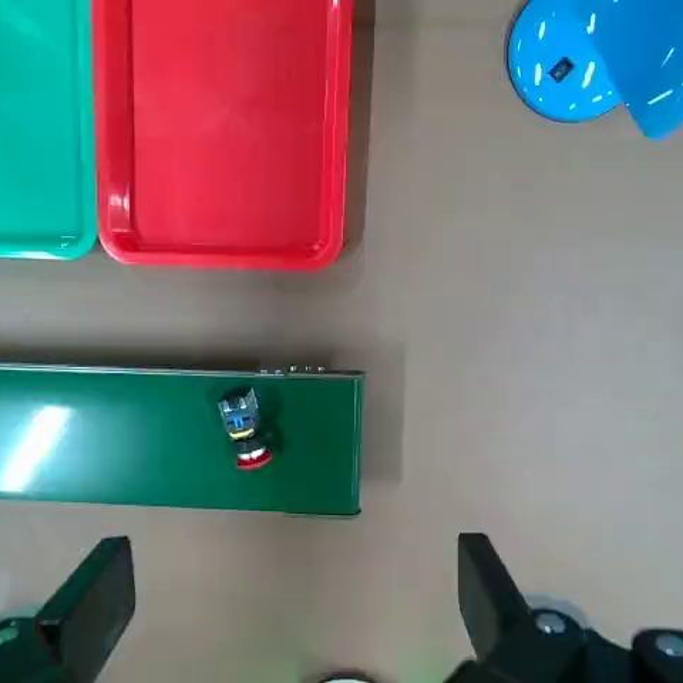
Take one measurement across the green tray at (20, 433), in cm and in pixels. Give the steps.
Actual span ≈ 14.9 cm
Edges: (114, 502), (118, 369)
Span in pixels = sqrt((118 - 114)^2 + (502 - 369)^2) = 133 px
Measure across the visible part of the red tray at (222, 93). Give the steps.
Actual span ≈ 25.9 cm
Edges: (97, 134), (346, 134)
Span in pixels = 346 - 97 = 249 px
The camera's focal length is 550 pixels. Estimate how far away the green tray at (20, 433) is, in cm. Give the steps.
Distance = focal length * actual span / span in pixels = 550 * 14.9 / 133 = 61.6 cm
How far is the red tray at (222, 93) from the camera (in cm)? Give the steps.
Distance = focal length * actual span / span in pixels = 550 * 25.9 / 249 = 57.2 cm
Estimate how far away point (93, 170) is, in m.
0.58
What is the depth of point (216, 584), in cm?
69.3
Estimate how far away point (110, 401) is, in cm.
58.1
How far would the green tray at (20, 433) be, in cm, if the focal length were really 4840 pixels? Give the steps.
Distance = focal length * actual span / span in pixels = 4840 * 14.9 / 133 = 542.2 cm
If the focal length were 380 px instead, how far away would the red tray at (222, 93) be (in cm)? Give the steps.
Distance = focal length * actual span / span in pixels = 380 * 25.9 / 249 = 39.5 cm
